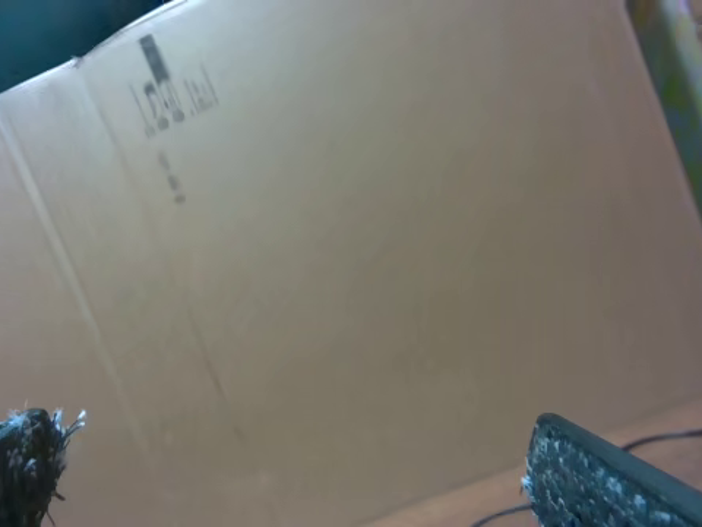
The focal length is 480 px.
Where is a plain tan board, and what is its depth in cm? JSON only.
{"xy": [432, 239], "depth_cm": 63.3}
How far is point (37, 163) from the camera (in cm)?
66.4
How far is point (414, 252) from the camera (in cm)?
63.6
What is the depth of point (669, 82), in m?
0.60
